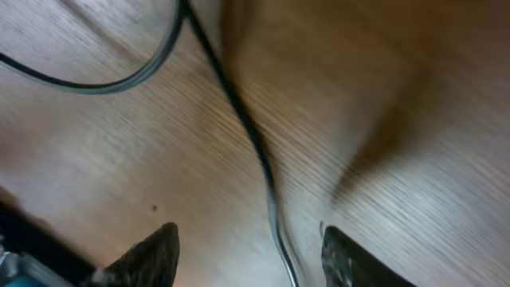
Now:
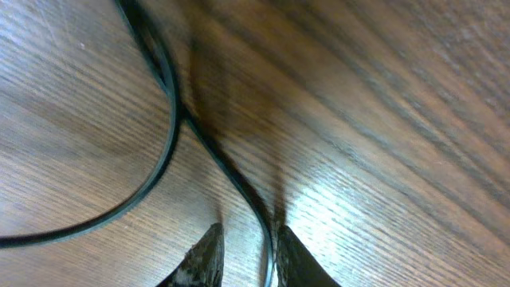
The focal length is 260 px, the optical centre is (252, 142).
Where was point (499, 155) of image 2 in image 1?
out of view
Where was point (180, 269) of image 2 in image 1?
on the gripper
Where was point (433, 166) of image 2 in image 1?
out of view
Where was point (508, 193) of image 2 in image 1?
out of view
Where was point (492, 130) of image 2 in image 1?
out of view
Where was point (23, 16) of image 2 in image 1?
out of view
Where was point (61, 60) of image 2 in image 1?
out of view
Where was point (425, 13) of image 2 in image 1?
out of view
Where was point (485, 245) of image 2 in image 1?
out of view
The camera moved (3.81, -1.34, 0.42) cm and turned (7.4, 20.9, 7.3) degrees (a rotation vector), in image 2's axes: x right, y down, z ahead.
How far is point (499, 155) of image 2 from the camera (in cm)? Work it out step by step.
In image 1: out of view, so can't triangulate
Depth ≈ 8.5 cm
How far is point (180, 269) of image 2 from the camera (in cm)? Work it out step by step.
In image 1: it moves with the camera, so can't triangulate
Depth ≈ 6.1 cm
